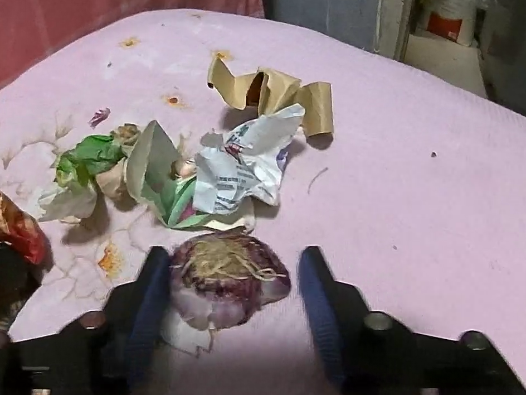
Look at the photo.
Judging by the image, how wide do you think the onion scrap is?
39 mm.
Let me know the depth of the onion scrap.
104 mm.
